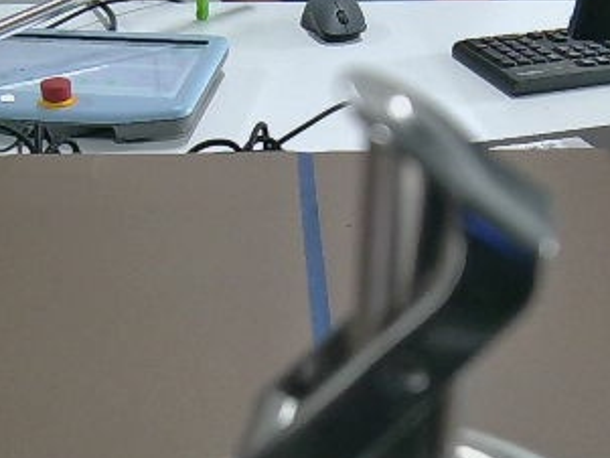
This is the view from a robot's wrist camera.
Of the surface at <574, 94> and the surface at <130, 363>, the one with the larger depth is the surface at <574, 94>.
The z-distance from the camera to the surface at <292, 59> is 109.2 cm.
From the lens, the surface at <258, 128> is about 68.8 cm away.
Along the camera's viewing axis, the surface at <294, 444> is 17.9 cm out.
The camera's distance to the surface at <193, 343> comes out to 44.6 cm.
Measured from the camera, the surface at <418, 49> is 112.6 cm away.
